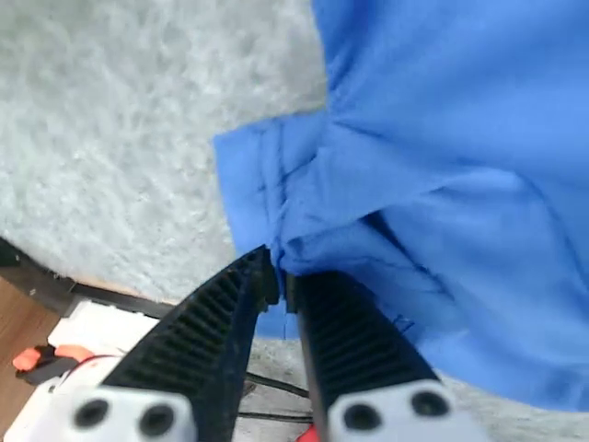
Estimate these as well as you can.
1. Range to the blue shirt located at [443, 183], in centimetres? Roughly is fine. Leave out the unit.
10
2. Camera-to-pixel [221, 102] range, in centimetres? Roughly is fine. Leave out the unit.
11
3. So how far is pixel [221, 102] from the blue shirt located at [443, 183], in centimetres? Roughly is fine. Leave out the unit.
6
